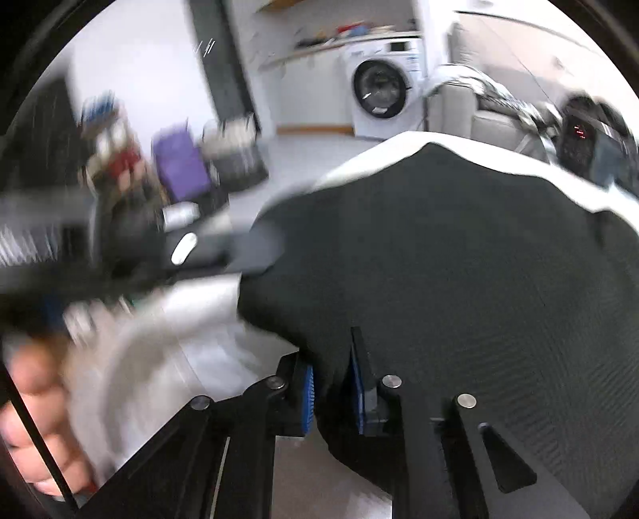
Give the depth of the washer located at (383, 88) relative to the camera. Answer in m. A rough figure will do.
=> 1.55 meters.
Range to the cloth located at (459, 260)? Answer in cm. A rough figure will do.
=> 19 centimeters.
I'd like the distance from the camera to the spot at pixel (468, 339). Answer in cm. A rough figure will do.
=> 14 centimeters.
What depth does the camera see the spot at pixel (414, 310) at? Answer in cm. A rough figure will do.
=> 16 centimeters.
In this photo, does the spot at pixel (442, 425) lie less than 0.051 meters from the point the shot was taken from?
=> No.
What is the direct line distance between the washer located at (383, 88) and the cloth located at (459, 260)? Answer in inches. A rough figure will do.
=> 81 inches.
